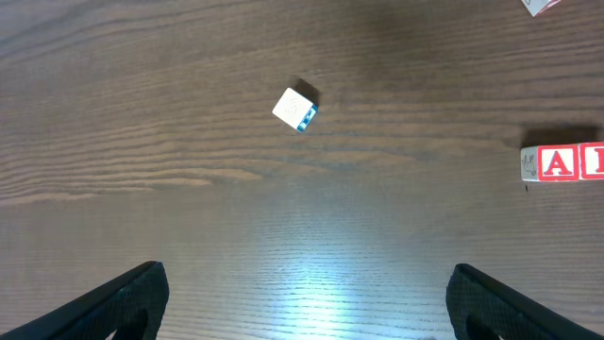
Projected onto the approach axis, the distance from the fingertips to the block @ (294,110) comes to 22 cm.
Lining my fingers up with the block @ (294,110) takes a sideways move of 1 cm left.
